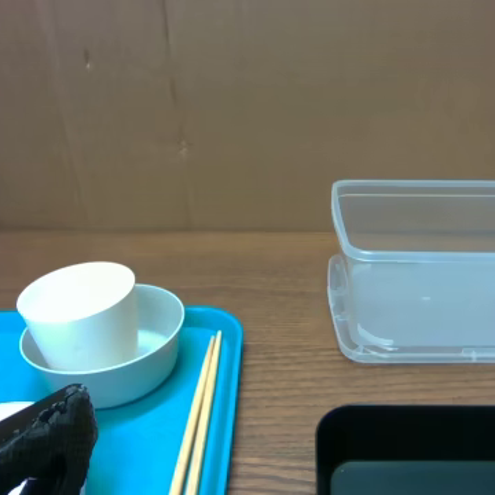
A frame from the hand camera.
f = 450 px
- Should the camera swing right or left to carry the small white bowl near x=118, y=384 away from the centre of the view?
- Right
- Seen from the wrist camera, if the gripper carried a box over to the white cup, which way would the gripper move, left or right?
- Left
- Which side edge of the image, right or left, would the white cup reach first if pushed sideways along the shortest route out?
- Left
